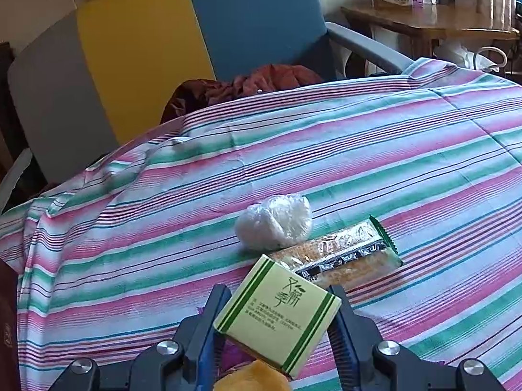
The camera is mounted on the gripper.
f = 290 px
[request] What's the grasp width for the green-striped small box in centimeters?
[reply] 3.1 centimeters
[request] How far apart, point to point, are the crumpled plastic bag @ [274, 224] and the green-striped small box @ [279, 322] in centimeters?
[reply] 16.5 centimeters
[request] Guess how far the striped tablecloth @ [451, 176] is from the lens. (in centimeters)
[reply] 28.2 centimeters
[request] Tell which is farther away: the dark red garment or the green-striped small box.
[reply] The dark red garment
